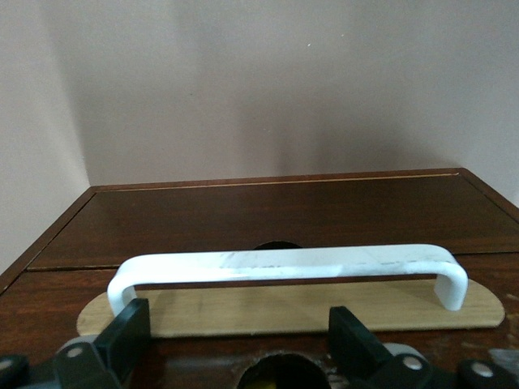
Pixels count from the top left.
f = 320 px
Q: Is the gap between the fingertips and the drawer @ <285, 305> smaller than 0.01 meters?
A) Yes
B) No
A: B
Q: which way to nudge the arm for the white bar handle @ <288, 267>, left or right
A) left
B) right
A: B
